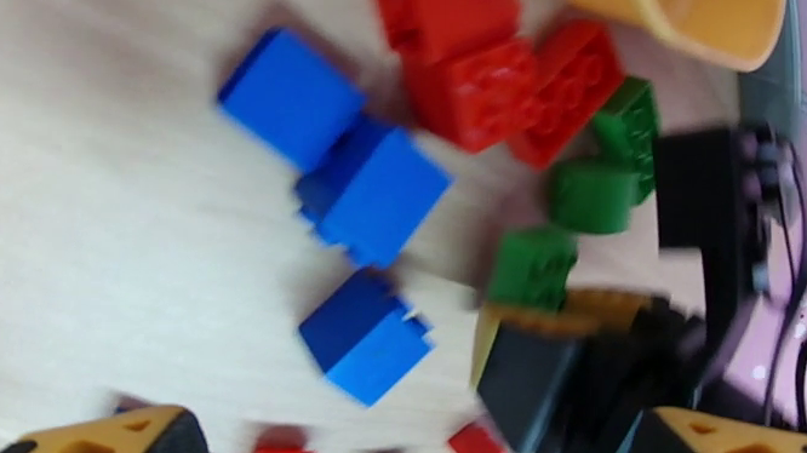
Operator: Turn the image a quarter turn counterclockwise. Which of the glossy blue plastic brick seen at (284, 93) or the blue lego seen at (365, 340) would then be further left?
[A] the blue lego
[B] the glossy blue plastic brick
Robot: [B] the glossy blue plastic brick
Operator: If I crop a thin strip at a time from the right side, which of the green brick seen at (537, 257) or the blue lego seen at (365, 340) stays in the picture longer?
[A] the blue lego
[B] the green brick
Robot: [A] the blue lego
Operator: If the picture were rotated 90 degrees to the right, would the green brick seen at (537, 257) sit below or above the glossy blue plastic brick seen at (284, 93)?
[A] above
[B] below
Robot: [B] below
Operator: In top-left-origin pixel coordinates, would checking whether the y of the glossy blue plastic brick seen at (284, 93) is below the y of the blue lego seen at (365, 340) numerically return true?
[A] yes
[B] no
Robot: [A] yes
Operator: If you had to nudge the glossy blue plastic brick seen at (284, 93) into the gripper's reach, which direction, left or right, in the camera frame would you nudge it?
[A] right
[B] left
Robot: [A] right
